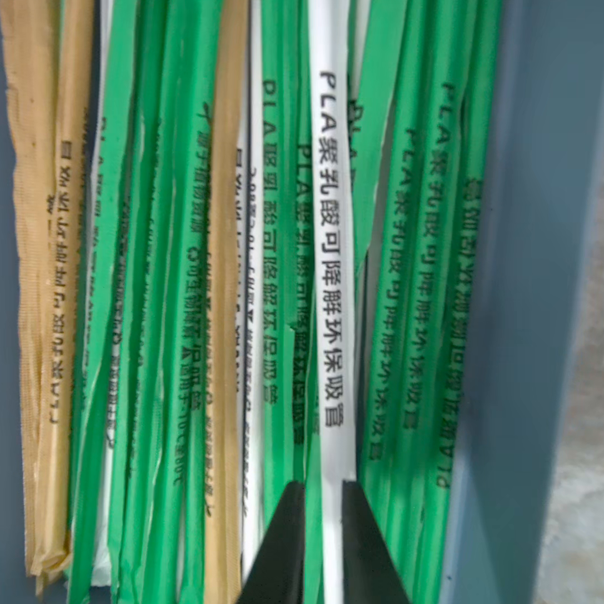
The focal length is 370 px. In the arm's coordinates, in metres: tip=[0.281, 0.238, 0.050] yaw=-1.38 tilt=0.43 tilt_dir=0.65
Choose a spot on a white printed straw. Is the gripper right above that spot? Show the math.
White printed straw: pixel (332, 245)
Spot straight below the gripper: (343, 493)
Offset right in the image ≈ -0.006 m
Offset up in the image ≈ 0.061 m
Image right, in the arm's axes = (cos(yaw), sin(yaw)) = (cos(-1.38), sin(-1.38)) = (0.190, -0.982)
Image up, in the arm's axes = (-sin(yaw), cos(yaw)) = (0.982, 0.190)
Move = offset right × image right + offset up × image up = -0.006 × (0.190, -0.982) + 0.061 × (0.982, 0.190) = (0.059, 0.017) m
New position = tip + move = (0.281, 0.238) + (0.059, 0.017) = (0.340, 0.255) m
Length of the move = √(0.059² + 0.017²) = 0.061 m
Lined up (within 0.02 m)? 0.061 ≥ 0.02, so no
